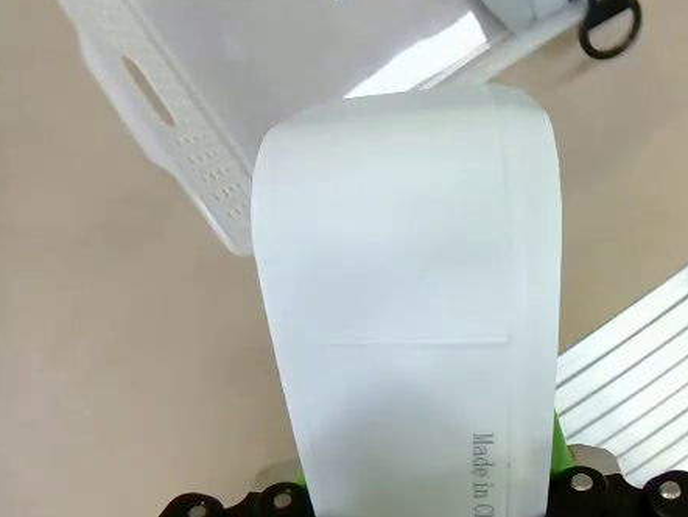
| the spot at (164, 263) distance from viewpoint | 0.384 m |
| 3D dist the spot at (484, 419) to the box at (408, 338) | 0.020 m |
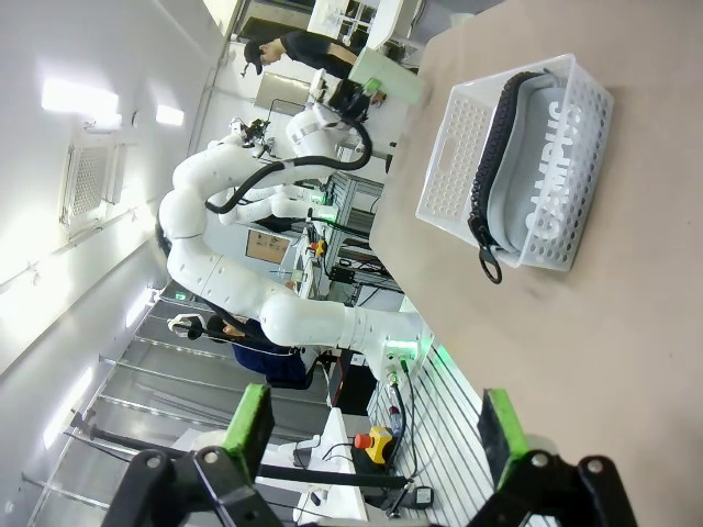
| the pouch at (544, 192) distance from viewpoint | 0.332 m |
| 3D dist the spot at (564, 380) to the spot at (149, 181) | 4.017 m |
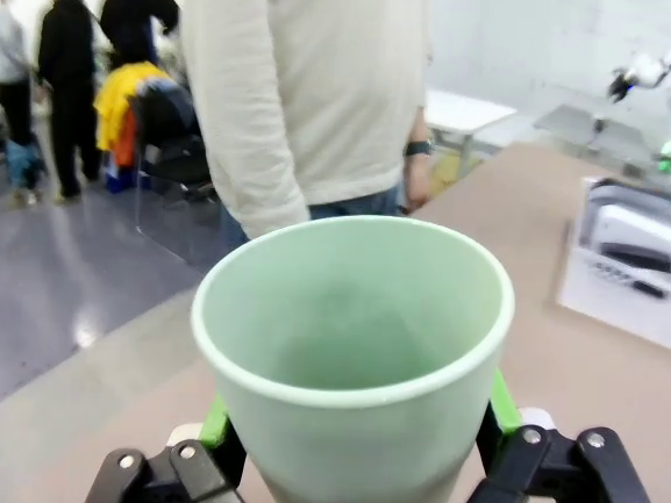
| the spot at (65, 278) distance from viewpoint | 1.739 m |
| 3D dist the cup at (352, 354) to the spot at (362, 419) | 0.075 m |
